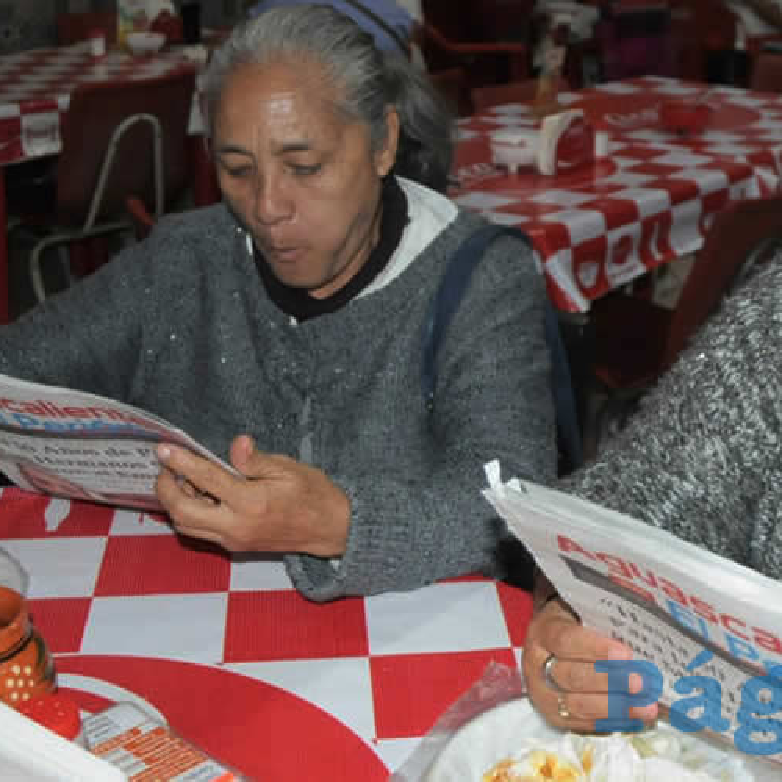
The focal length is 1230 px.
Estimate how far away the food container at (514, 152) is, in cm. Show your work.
Opposite edges: (489, 149), (537, 149)
Physical span: about 13.6 cm
Span in the image = 537 - 489 = 48 px
Depth = focal length * physical span / span in the image = 1230 * 13.6 / 48 = 348.5 cm
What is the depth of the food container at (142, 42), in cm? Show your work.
Opposite edges: (124, 42), (165, 42)
Physical span: about 17.7 cm
Span in the image = 165 - 124 = 41 px
Depth = focal length * physical span / span in the image = 1230 * 17.7 / 41 = 531.0 cm
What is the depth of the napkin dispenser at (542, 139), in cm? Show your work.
Opposite edges: (492, 160), (594, 130)
Physical span: about 30.6 cm
Span in the image = sqrt((594 - 492)^2 + (160 - 130)^2) = 106 px
Depth = focal length * physical span / span in the image = 1230 * 30.6 / 106 = 355.1 cm
